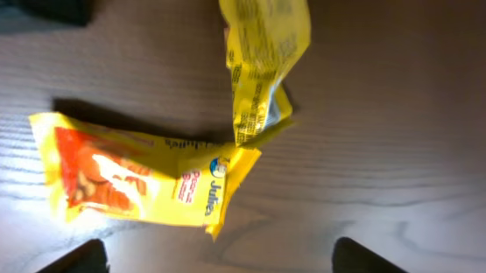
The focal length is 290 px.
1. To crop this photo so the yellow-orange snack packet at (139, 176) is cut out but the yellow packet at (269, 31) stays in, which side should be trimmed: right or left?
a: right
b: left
b
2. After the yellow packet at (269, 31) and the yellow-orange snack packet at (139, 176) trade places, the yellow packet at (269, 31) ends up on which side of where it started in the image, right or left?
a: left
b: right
a
